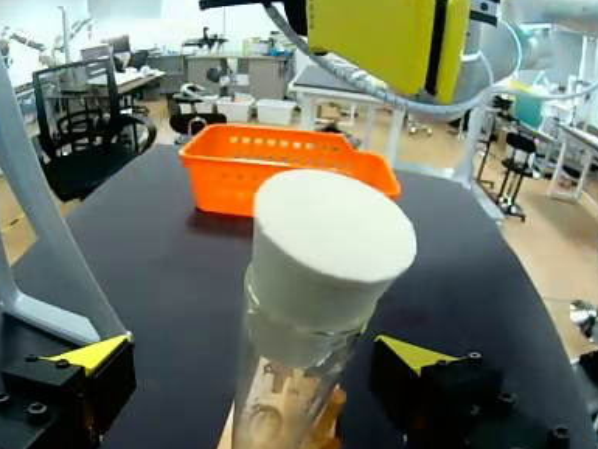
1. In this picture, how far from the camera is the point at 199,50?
385 centimetres
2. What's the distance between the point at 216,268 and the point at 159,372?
14 centimetres
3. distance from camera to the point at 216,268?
36 centimetres
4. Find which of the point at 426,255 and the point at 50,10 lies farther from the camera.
the point at 50,10
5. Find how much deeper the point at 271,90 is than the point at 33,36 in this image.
195 centimetres
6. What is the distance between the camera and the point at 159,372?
24 centimetres
